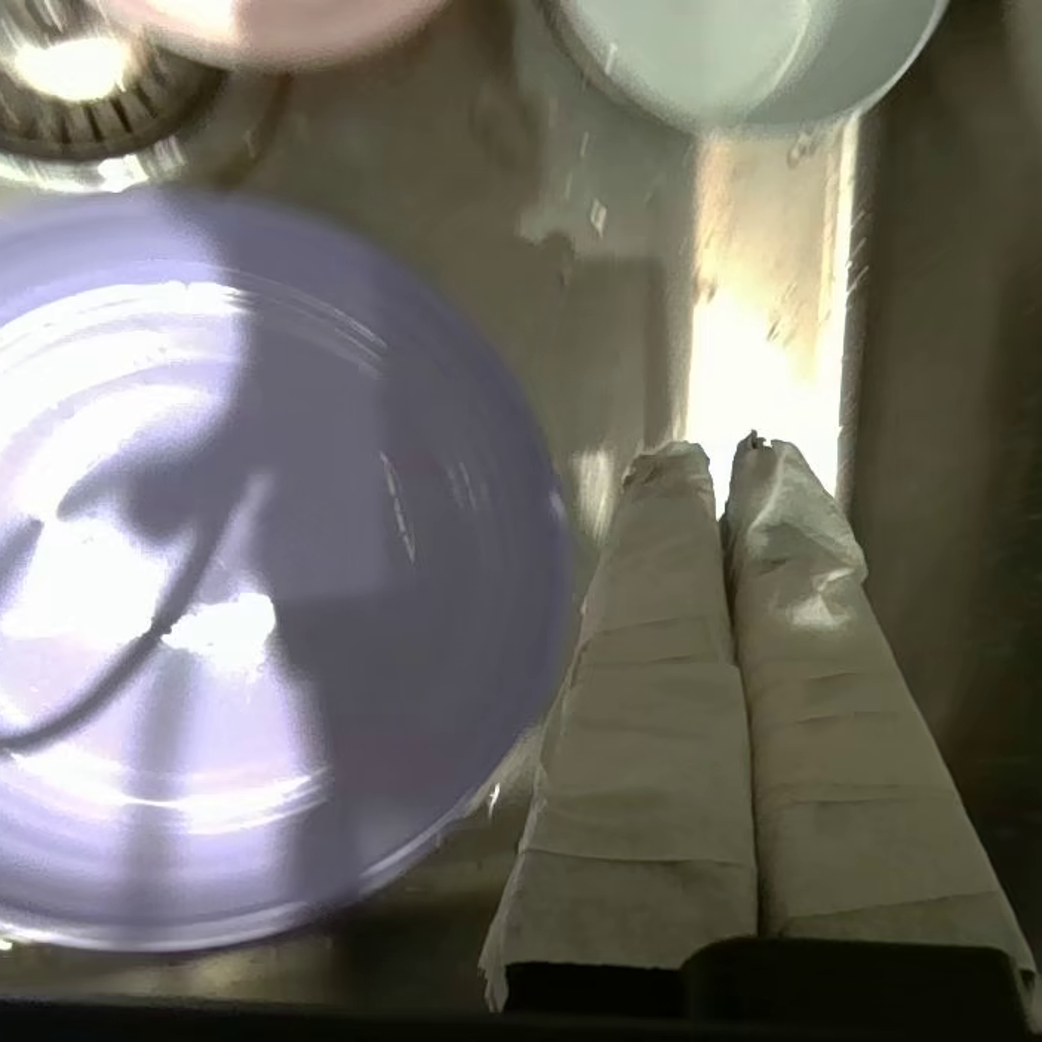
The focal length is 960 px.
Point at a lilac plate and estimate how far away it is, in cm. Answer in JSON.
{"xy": [141, 535], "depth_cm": 26.8}
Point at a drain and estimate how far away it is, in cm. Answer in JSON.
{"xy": [49, 83], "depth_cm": 24.8}
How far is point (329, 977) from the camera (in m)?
0.294
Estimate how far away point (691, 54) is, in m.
0.294
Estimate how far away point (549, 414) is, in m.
0.299
